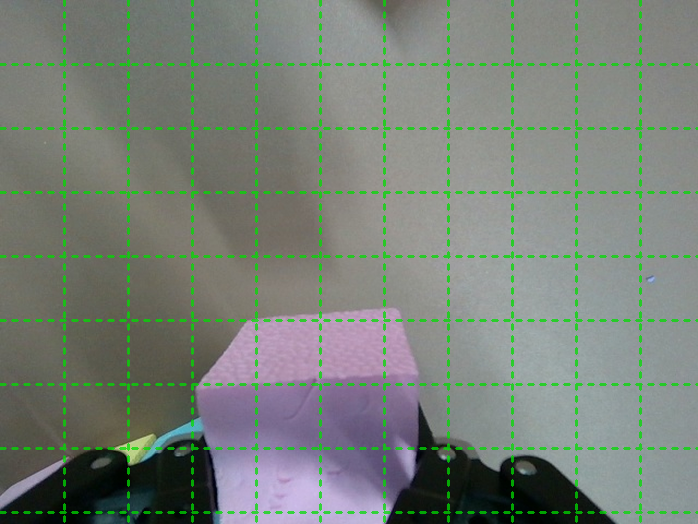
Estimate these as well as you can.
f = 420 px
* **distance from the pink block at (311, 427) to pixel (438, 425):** 249 mm
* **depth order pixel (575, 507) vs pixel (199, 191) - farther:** Pixel (199, 191)
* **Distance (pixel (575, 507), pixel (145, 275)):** 304 mm
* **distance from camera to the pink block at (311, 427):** 112 mm
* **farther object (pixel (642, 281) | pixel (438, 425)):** Pixel (438, 425)
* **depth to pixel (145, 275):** 313 mm
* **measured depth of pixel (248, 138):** 280 mm
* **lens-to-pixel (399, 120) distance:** 270 mm
